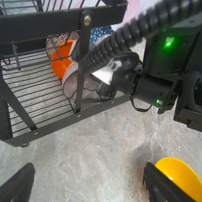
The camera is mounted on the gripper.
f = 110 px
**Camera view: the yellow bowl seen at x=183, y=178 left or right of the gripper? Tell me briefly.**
Going by the photo, right.

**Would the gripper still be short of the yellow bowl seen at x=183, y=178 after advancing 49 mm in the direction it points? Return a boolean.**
True

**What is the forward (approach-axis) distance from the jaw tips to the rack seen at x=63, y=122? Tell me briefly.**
Roughly 152 mm ahead of the tips.

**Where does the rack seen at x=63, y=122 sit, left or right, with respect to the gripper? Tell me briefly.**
Going by the photo, left.

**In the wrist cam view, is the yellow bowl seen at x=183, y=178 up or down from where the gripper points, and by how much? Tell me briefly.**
Target offset 158 mm down.

